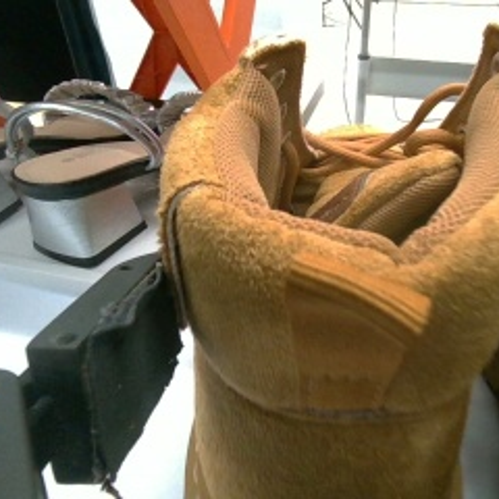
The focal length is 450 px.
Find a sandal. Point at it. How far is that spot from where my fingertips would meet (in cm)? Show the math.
Where the fingertips would meet: at (348, 275), depth ≈ 11.2 cm
Sandal: at (86, 219), depth ≈ 25.0 cm
Ahead = object depth - fingertip depth = 25.0 - 11.2 = 13.8 cm
Right of the fingertips ≈ -13.4 cm
Down from the fingertips ≈ -2.3 cm
Total distance = sqrt(ahead^2 + right^2 + down^2) = sqrt(13.8^2 + (-13.4)^2 + (-2.3)^2) = 19.4 cm
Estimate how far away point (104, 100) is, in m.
0.40
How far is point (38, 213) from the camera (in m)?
0.25
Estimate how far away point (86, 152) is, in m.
0.27
